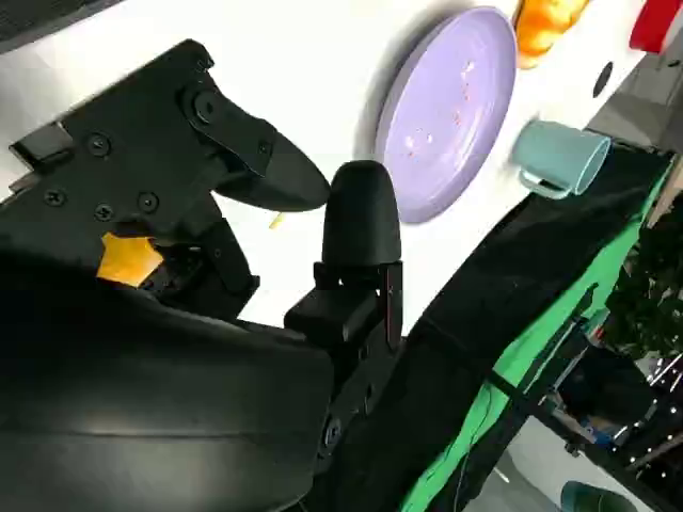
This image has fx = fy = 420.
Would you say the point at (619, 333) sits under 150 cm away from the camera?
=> no
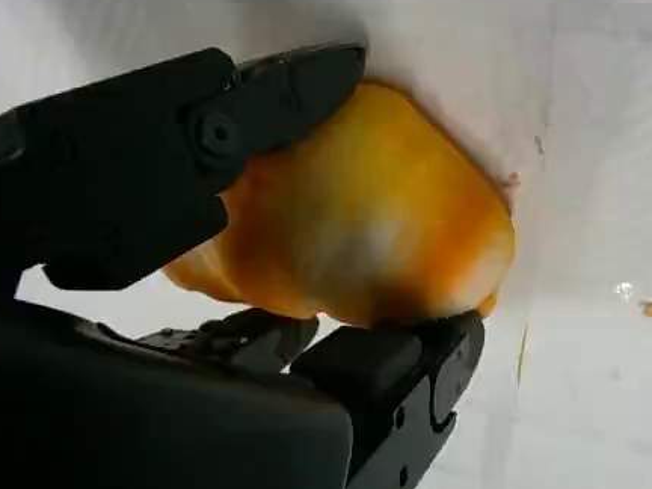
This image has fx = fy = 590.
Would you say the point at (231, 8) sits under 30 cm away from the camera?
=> yes
